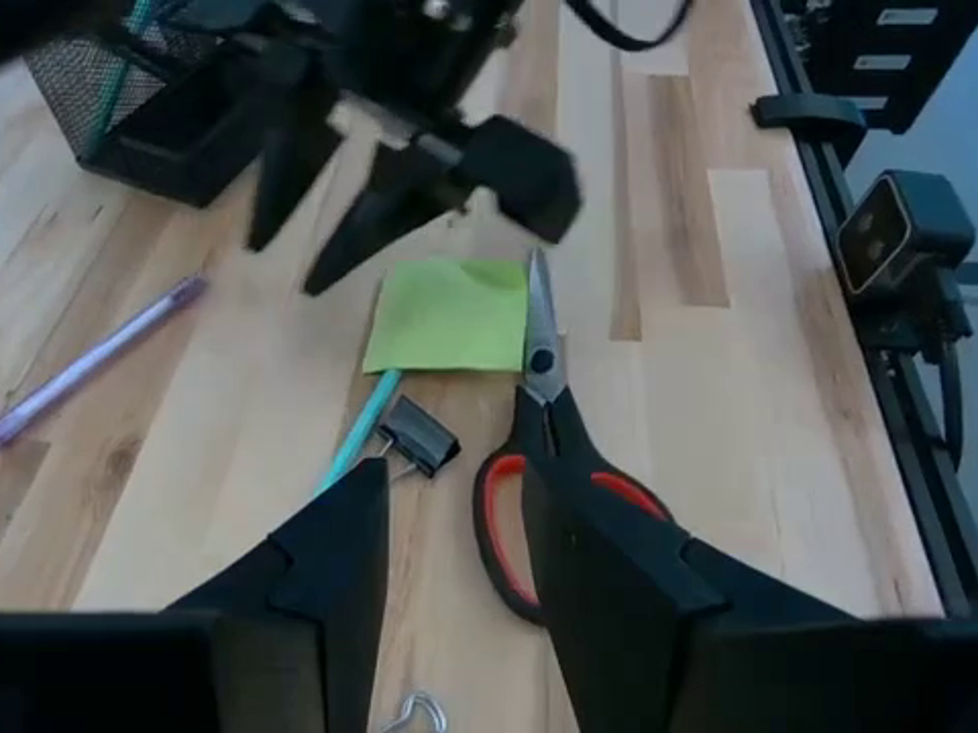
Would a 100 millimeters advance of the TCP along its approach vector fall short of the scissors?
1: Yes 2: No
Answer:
1: Yes
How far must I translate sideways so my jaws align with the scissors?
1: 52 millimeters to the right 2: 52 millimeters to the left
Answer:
1: 52 millimeters to the right
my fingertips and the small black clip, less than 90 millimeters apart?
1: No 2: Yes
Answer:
1: No
